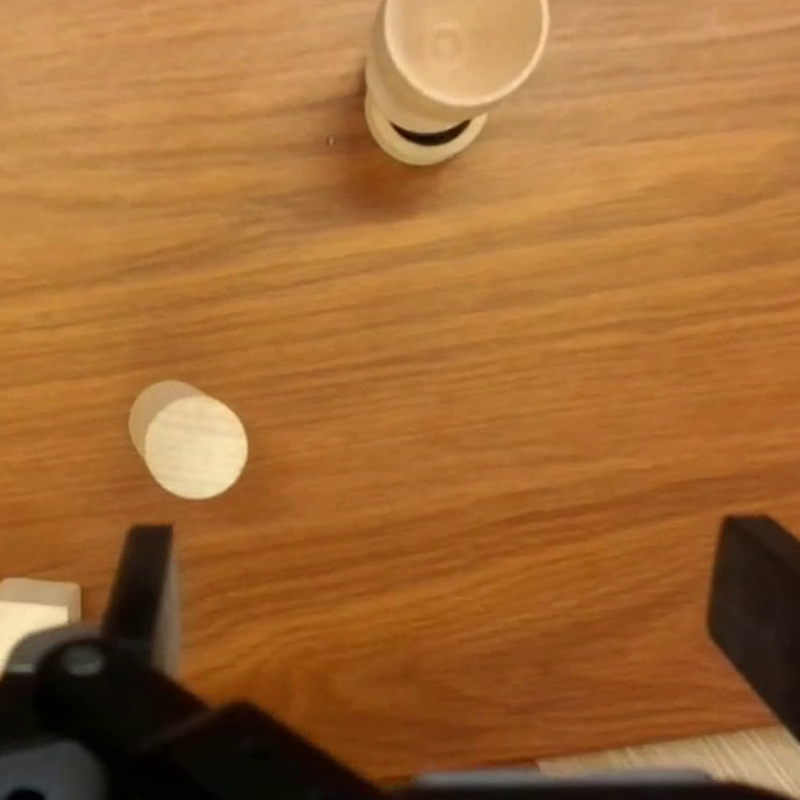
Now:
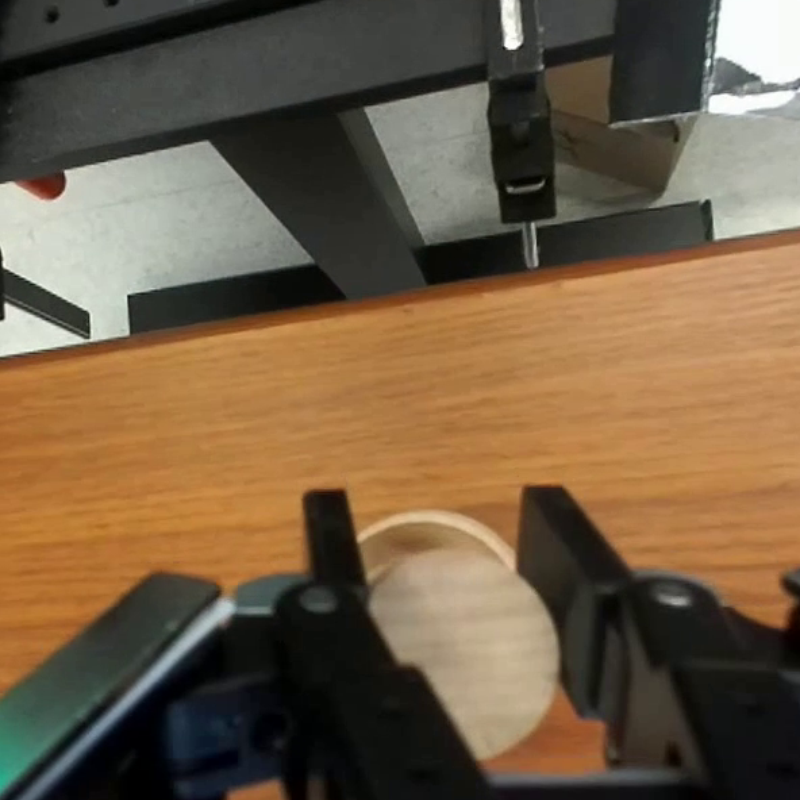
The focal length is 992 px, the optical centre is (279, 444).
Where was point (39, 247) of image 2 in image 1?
out of view
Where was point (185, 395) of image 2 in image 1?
out of view
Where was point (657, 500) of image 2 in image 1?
out of view
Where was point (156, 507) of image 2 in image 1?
[151, 16]
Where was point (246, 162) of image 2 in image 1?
out of view
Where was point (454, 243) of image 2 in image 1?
out of view
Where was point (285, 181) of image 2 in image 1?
out of view
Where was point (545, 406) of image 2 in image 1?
out of view
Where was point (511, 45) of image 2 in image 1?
out of view
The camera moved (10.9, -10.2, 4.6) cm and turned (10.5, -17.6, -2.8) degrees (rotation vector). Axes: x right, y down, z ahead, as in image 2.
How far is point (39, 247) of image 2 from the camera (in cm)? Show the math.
In image 1: out of view, so can't triangulate
Depth: about 119.1 cm
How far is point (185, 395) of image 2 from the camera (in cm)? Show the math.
In image 1: out of view, so can't triangulate
Depth: about 31.4 cm
